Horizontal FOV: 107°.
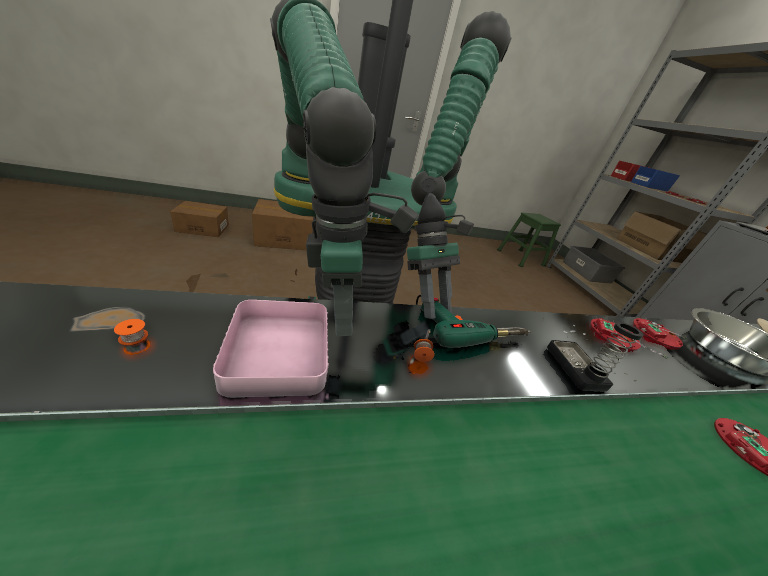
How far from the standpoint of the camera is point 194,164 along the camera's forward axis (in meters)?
2.464

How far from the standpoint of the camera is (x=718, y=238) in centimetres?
175.9

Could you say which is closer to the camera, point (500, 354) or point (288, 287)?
point (500, 354)

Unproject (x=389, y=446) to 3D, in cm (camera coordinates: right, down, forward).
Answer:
(0.7, 20.6, 37.4)

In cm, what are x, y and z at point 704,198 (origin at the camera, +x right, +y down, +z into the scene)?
(244.1, -68.2, 219.1)

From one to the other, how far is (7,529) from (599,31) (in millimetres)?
3852

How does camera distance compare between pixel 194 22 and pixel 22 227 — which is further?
pixel 194 22

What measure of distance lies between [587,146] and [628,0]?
1.084 metres

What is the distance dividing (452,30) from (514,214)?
1.845 meters

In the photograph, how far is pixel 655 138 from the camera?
2.538 m

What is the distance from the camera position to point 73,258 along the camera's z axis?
5.436ft

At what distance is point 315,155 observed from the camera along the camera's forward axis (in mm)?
300

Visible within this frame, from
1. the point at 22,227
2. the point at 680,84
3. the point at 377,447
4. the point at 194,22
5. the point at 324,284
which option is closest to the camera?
the point at 324,284

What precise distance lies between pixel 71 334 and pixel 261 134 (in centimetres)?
247.8

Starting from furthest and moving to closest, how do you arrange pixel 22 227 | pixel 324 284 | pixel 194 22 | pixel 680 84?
pixel 680 84, pixel 194 22, pixel 22 227, pixel 324 284

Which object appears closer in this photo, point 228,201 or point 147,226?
point 147,226

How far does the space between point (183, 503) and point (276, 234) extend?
2061 millimetres

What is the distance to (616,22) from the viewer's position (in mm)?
2401

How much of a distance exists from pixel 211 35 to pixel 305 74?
2.591 meters

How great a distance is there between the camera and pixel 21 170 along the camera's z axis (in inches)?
89.64

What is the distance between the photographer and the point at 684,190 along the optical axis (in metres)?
2.313

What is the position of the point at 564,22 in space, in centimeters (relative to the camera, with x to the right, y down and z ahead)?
(146.8, -216.0, 234.0)

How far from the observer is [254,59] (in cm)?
214.7
